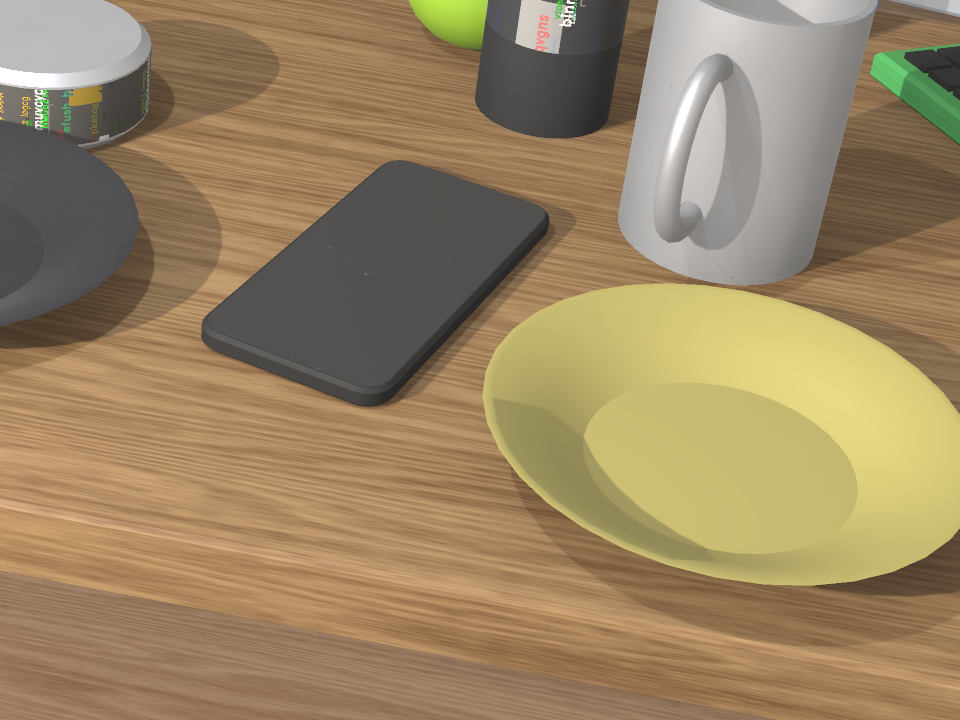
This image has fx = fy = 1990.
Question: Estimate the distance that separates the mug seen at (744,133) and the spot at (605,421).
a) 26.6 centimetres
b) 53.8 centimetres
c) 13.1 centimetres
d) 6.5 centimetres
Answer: c) 13.1 centimetres

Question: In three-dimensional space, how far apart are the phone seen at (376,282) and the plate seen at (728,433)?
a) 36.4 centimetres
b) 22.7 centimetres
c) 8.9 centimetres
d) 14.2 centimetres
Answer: d) 14.2 centimetres

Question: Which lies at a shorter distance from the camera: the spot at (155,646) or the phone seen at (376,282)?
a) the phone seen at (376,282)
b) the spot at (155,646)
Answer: a) the phone seen at (376,282)

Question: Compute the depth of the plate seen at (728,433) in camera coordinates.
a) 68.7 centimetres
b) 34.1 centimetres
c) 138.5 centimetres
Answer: a) 68.7 centimetres

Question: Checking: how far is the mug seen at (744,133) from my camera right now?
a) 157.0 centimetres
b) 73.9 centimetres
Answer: b) 73.9 centimetres

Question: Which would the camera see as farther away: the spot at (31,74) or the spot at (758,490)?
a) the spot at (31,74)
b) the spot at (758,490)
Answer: a) the spot at (31,74)

